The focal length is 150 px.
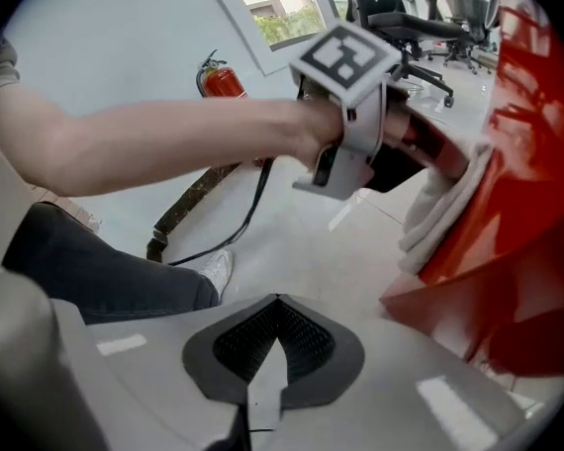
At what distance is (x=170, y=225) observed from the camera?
69.9cm

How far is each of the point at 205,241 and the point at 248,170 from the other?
379 mm

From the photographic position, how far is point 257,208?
53.6 cm

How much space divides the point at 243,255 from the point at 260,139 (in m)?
0.386

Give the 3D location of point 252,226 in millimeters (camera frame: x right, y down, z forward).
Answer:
(-99, 5, 502)

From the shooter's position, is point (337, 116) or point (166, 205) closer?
point (337, 116)

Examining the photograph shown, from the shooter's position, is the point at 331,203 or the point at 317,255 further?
the point at 331,203

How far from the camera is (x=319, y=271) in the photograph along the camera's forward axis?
35.2 centimetres

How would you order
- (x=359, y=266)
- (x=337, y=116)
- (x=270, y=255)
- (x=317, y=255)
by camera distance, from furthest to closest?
(x=270, y=255) → (x=317, y=255) → (x=359, y=266) → (x=337, y=116)

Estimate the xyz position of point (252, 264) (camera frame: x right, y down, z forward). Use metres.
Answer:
(-0.086, 0.116, 0.432)

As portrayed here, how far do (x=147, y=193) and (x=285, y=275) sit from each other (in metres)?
0.717

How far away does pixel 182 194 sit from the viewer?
65.6 centimetres

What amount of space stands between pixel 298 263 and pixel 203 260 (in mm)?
368

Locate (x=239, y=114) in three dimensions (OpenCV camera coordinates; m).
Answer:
(-0.039, -0.105, 0.119)

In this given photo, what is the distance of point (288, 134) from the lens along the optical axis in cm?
13.1

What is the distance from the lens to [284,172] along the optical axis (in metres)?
0.574

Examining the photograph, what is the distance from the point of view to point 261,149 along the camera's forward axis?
0.437ft

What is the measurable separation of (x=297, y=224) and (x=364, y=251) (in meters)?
0.199

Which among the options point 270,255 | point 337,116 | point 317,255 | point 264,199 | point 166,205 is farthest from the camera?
point 166,205

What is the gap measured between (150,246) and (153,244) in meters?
0.018

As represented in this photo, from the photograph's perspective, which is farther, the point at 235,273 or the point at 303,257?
the point at 235,273

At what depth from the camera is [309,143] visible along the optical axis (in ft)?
0.448

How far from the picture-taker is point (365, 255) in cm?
32.5
